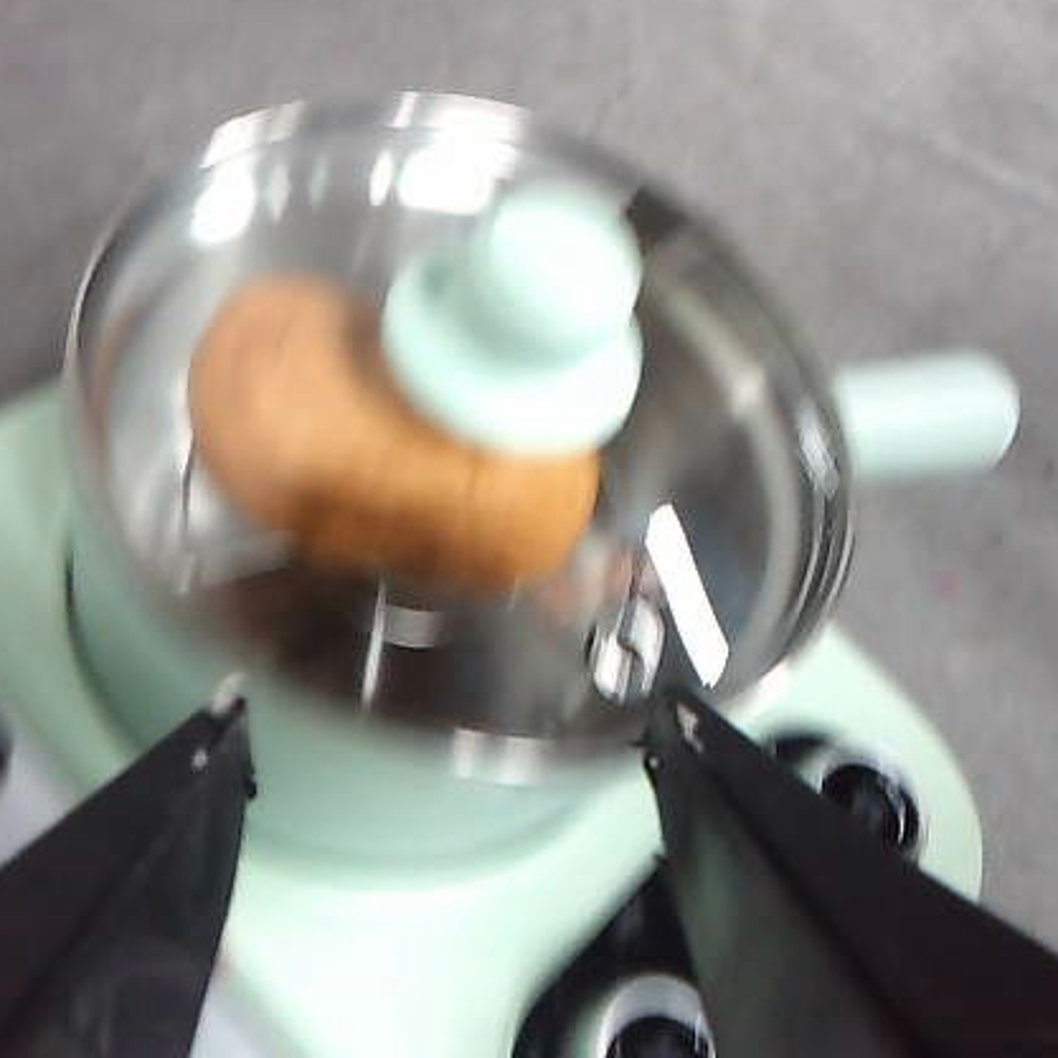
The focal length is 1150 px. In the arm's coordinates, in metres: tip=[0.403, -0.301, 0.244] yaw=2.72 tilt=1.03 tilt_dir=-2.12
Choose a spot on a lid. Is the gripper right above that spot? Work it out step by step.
Lid: pixel (460, 412)
Where the gripper would land: (308, 1034)
Gap right in the image ≈ 0.009 m
Gap up in the image ≈ 0.075 m
Image right, in the arm's axes = (cos(yaw), sin(yaw)) = (cos(2.72), sin(2.72)) = (-0.912, 0.409)
Image up, in the arm's axes = (-sin(yaw), cos(yaw)) = (-0.409, -0.912)
Move = gap right × image right + gap up × image up = 0.009 × (-0.912, 0.409) + 0.075 × (-0.409, -0.912) = (-0.039, -0.065) m
New position = tip + move = (0.403, -0.301) + (-0.039, -0.065) = (0.364, -0.366) m
Length of the move = √((-0.039)² + (-0.065)²) = 0.076 m
Lined up (within 0.02 m)? 0.076 ≥ 0.02, so no
